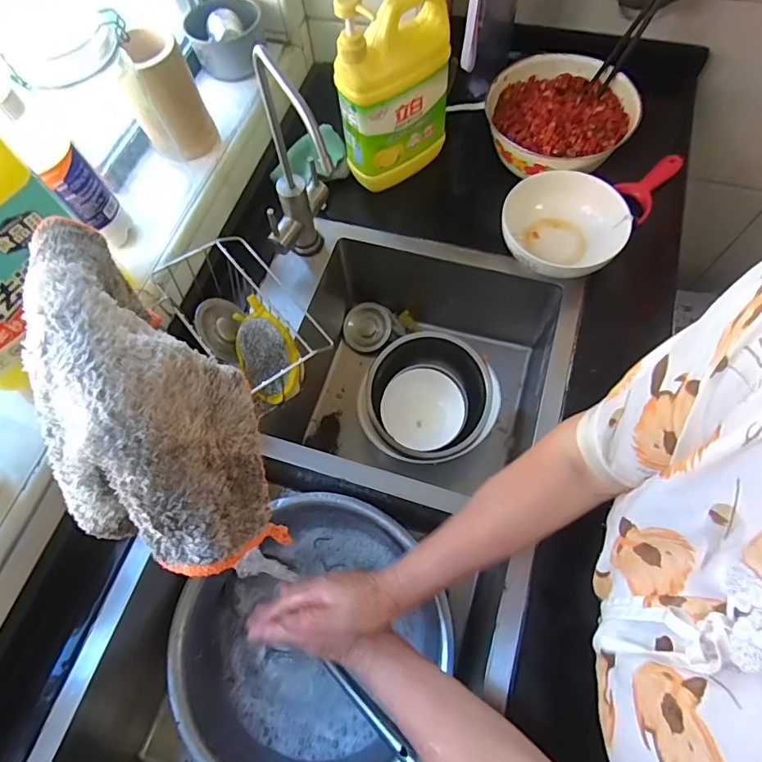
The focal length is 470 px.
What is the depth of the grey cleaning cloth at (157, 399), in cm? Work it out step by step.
Edge pixels: (83, 224), (177, 574)
Physical size ≈ 20.5 cm
Size in pixels = sqrt((177 - 83)^2 + (574 - 224)^2) = 362 px
Depth = focal length * physical size / size in pixels = 470 * 20.5 / 362 = 26.6 cm
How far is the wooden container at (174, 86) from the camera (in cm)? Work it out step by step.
Edge pixels: (132, 27), (195, 160)
Physical size ≈ 18.0 cm
Size in pixels = sqrt((195 - 132)^2 + (160 - 27)^2) = 147 px
Depth = focal length * physical size / size in pixels = 470 * 18.0 / 147 = 57.6 cm
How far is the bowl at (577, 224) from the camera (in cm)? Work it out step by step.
Edge pixels: (501, 224), (633, 224)
Physical size ≈ 17.3 cm
Size in pixels = 633 - 501 = 132 px
Depth = focal length * physical size / size in pixels = 470 * 17.3 / 132 = 61.6 cm
